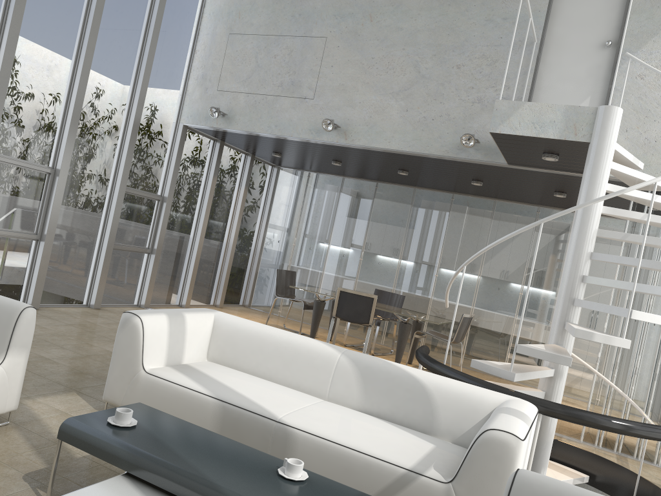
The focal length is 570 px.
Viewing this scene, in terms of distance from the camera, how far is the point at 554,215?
396cm

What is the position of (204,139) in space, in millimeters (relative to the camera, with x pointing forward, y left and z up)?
(8832, 1937, 1668)

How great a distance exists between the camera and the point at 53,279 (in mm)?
6850

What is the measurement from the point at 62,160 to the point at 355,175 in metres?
4.76

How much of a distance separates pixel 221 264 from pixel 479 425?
7.01 meters

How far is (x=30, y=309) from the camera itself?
325 cm

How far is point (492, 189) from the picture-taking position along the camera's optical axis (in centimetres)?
816

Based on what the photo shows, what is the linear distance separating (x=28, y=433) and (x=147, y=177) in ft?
16.9

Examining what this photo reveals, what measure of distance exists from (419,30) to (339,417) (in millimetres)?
5041

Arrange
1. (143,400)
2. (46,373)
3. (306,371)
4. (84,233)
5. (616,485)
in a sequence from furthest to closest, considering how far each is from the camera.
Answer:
(84,233), (616,485), (46,373), (306,371), (143,400)

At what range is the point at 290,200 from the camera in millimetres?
10494

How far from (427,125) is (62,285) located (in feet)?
15.7

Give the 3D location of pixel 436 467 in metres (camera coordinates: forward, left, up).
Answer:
(2.95, -0.54, -1.13)

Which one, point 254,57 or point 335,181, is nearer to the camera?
point 254,57

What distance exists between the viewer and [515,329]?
8.67 m

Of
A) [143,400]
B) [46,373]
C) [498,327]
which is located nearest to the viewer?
[143,400]

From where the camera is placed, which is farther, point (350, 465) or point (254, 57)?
point (254, 57)

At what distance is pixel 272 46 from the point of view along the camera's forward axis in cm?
767

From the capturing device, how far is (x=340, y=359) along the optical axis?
3.90m

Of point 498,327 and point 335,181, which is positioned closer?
point 498,327

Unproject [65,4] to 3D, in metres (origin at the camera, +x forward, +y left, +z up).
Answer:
(6.31, 2.92, 2.68)

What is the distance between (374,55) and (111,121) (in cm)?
337

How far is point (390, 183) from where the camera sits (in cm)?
972
